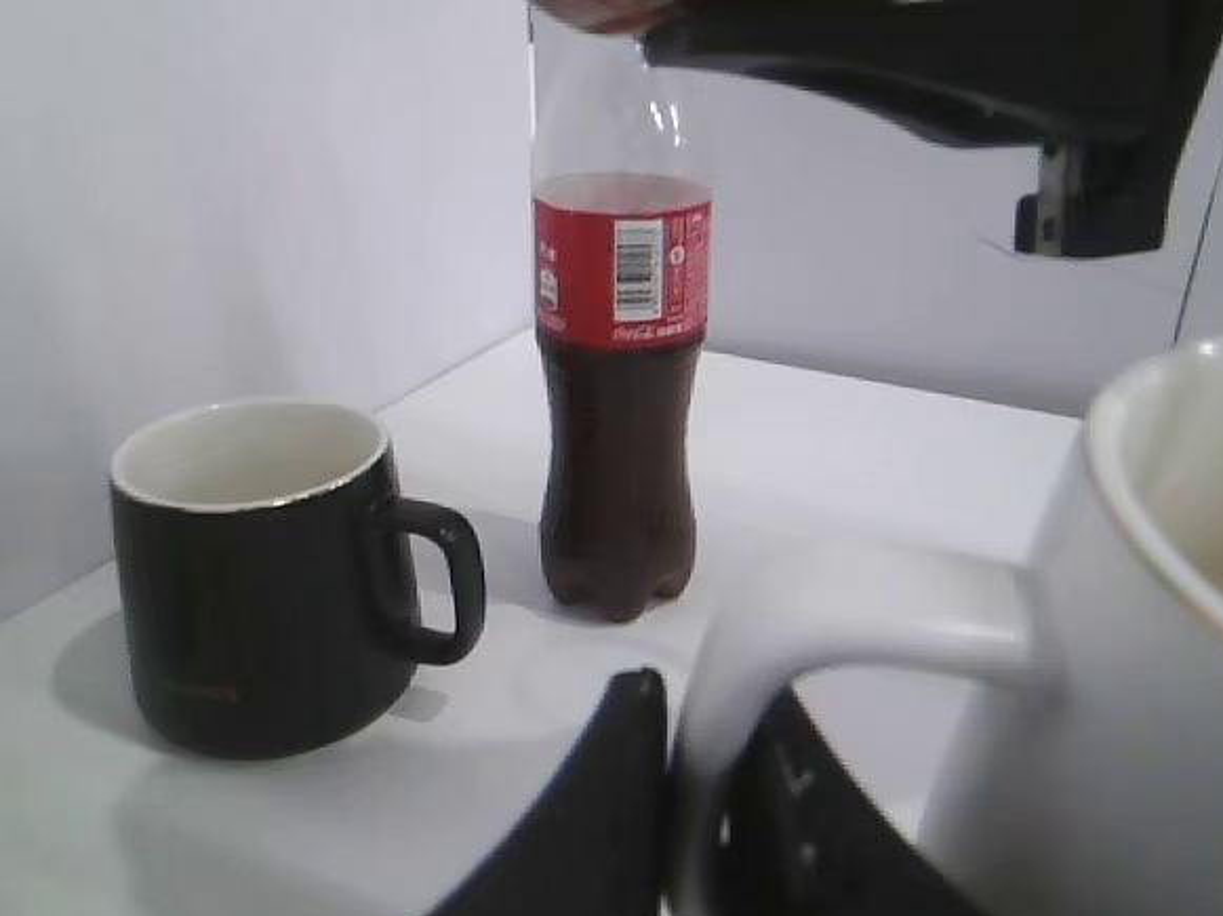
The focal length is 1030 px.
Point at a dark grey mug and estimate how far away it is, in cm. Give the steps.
Position in the image: (264, 571)
Edges: (119, 596), (481, 553)
Size in the image = √((481 - 119)² + (596 - 553)²) = 365 px
Actual size ≈ 10.8 cm
Distance = focal length × actual size / size in the image = 1030 × 10.8 / 365 = 30.5 cm
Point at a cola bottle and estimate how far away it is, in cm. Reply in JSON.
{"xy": [622, 403], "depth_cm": 36.3}
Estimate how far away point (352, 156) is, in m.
0.519
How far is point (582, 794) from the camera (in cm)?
8.9
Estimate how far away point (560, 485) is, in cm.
38.8
